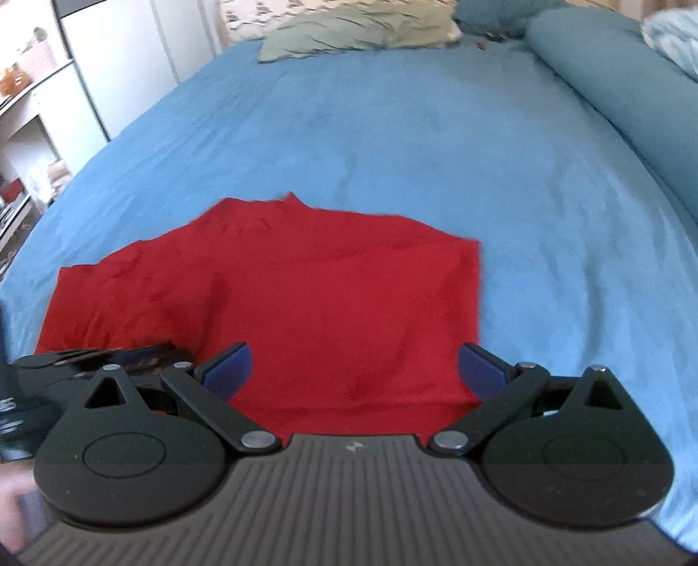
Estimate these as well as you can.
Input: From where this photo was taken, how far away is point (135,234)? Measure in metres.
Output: 0.373 m
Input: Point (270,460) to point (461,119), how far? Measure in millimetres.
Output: 577 mm
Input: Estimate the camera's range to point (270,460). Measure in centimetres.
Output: 5.3 cm
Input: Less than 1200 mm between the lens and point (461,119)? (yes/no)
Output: Yes
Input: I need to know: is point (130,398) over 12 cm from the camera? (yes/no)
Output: No
